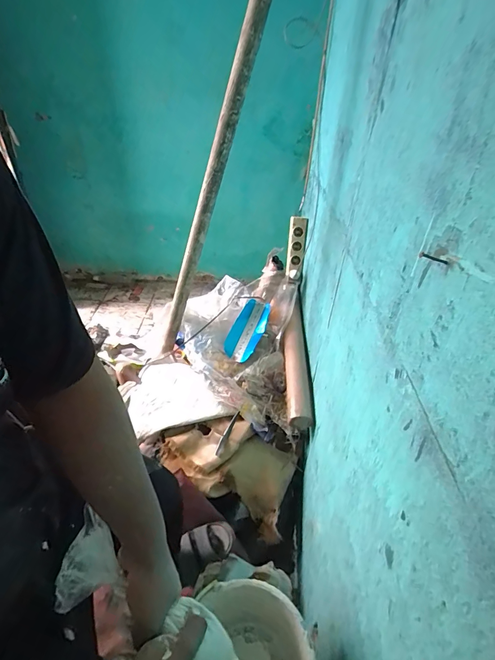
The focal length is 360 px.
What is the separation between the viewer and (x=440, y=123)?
0.437 metres

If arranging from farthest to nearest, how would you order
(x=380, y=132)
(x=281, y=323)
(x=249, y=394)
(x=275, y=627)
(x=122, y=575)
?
(x=281, y=323), (x=249, y=394), (x=380, y=132), (x=275, y=627), (x=122, y=575)

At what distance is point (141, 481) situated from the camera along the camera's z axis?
388mm

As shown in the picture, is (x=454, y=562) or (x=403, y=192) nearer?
(x=454, y=562)

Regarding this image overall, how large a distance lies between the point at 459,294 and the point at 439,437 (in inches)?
5.86

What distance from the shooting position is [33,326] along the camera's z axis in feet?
0.944

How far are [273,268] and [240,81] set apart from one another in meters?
0.579

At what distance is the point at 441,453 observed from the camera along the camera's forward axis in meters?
0.368

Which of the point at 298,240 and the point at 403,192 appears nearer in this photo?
the point at 403,192

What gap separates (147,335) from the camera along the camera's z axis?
1.999m

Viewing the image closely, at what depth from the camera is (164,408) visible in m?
1.199

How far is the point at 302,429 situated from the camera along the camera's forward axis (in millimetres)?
1056

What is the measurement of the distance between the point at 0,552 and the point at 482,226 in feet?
1.629

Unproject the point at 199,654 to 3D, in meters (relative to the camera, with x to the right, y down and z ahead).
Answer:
(-0.051, 0.349, 0.385)

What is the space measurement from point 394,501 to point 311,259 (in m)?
0.878

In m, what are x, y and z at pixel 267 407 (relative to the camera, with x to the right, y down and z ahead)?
(0.064, 0.241, 1.121)

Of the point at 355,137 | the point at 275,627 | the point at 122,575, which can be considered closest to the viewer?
the point at 122,575

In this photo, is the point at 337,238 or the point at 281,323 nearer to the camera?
the point at 337,238

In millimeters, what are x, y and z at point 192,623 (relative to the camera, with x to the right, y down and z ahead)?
(-59, 315, 385)

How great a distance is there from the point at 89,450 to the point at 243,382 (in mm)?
787

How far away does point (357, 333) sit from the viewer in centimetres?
67.8

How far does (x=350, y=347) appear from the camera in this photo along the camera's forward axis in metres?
0.712

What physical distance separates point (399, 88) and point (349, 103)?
36.3cm
